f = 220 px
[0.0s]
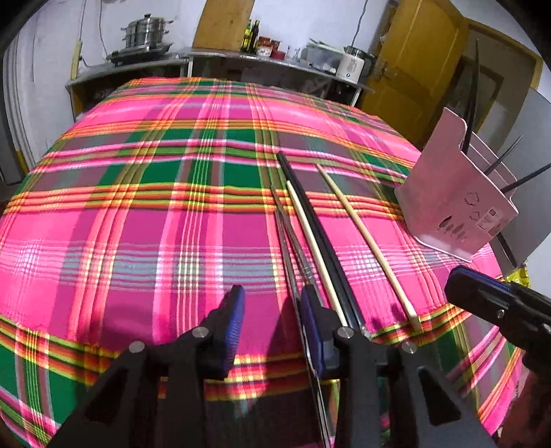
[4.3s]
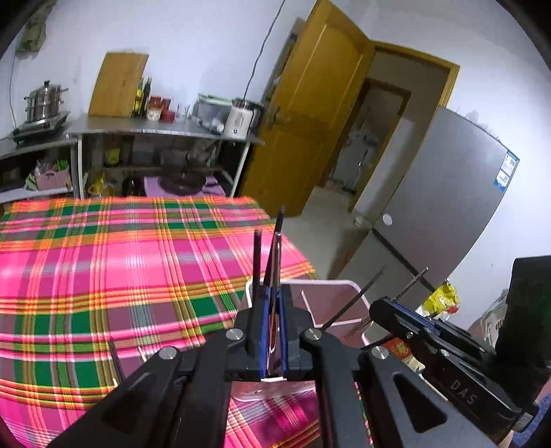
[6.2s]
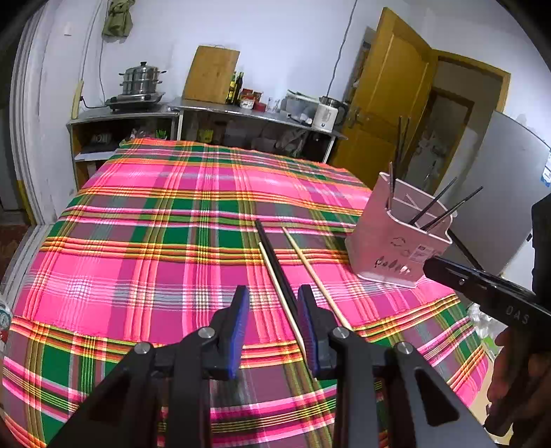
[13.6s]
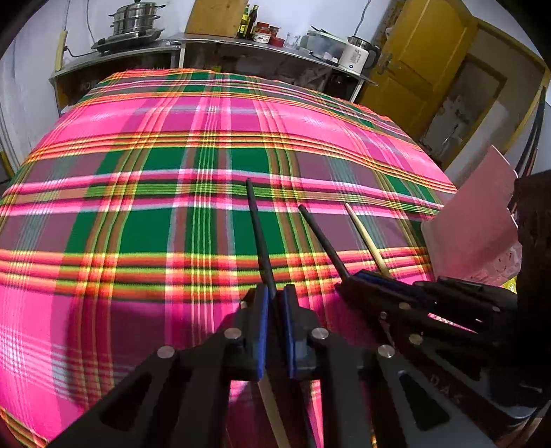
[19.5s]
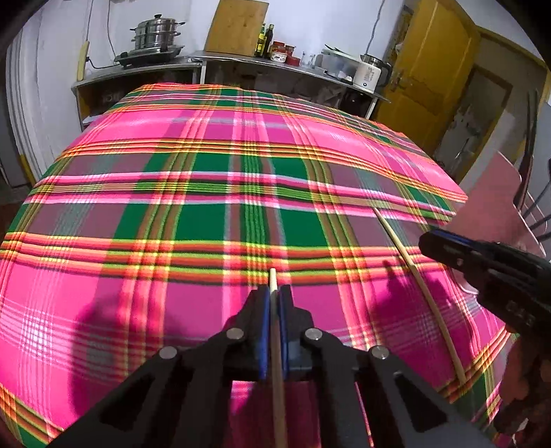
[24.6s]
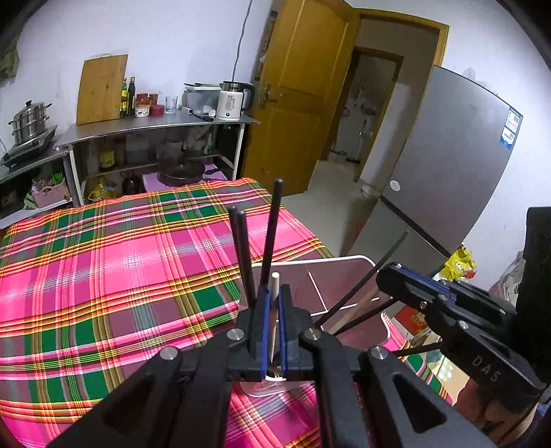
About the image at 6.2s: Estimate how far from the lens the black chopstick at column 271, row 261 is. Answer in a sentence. Relative to the camera, the black chopstick at column 271, row 261 sits at a depth of 28.4 cm.
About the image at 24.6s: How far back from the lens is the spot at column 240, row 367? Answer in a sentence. In camera coordinates, the spot at column 240, row 367 has a depth of 6.4 cm.
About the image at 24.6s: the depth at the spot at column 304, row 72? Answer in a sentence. The camera is separated from the spot at column 304, row 72 by 128.1 cm.
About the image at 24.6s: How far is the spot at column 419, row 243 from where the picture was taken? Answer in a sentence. The depth of the spot at column 419, row 243 is 88.7 cm.
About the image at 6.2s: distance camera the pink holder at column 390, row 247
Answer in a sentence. The range from the camera to the pink holder at column 390, row 247 is 27.5 cm.
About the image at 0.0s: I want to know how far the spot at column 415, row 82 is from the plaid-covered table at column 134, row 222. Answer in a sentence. The spot at column 415, row 82 and the plaid-covered table at column 134, row 222 sit about 190.5 cm from each other.
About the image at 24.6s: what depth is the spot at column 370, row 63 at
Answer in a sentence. As far as I can tell, the spot at column 370, row 63 is 237.1 cm from the camera.
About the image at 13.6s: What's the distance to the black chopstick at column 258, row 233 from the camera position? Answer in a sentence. Looking through the camera, the black chopstick at column 258, row 233 is about 14.9 cm away.
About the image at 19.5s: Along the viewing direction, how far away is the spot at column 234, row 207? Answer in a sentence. The range from the camera to the spot at column 234, row 207 is 16.5 cm.
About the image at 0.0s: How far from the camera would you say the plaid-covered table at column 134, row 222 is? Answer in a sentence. Relative to the camera, the plaid-covered table at column 134, row 222 sits at a depth of 13.6 cm.
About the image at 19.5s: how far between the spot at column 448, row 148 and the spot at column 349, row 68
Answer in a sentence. The distance of the spot at column 448, row 148 from the spot at column 349, row 68 is about 280.7 cm.
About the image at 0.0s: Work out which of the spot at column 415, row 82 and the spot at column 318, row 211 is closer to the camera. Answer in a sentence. Between the spot at column 415, row 82 and the spot at column 318, row 211, the one that comes first in depth is the spot at column 318, row 211.
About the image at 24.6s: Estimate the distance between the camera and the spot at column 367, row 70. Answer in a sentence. The camera depth at the spot at column 367, row 70 is 251.5 cm.
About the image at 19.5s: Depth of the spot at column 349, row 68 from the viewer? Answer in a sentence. Relative to the camera, the spot at column 349, row 68 sits at a depth of 107.7 cm.
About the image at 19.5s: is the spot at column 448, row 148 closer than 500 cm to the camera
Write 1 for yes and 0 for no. 1
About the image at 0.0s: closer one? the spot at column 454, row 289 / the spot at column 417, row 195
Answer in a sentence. Checking the spot at column 454, row 289 against the spot at column 417, row 195, the one with less depth is the spot at column 454, row 289.
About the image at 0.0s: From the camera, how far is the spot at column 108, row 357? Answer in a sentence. The camera depth at the spot at column 108, row 357 is 7.5 cm.
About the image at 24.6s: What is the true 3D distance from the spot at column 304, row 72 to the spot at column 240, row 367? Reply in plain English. Straight-line distance, the spot at column 304, row 72 to the spot at column 240, row 367: 169.2 cm.
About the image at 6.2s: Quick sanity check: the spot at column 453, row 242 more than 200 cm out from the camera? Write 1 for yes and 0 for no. 0
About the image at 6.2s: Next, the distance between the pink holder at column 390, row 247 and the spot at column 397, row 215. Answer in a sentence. The estimated distance from the spot at column 397, row 215 to the pink holder at column 390, row 247 is 5.3 cm.
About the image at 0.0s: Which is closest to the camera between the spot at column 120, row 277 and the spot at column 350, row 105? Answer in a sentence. Between the spot at column 120, row 277 and the spot at column 350, row 105, the one more in the foreground is the spot at column 120, row 277.
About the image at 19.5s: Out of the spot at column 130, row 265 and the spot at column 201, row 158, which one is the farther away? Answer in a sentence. Between the spot at column 130, row 265 and the spot at column 201, row 158, the object deeper in the scene is the spot at column 201, row 158.
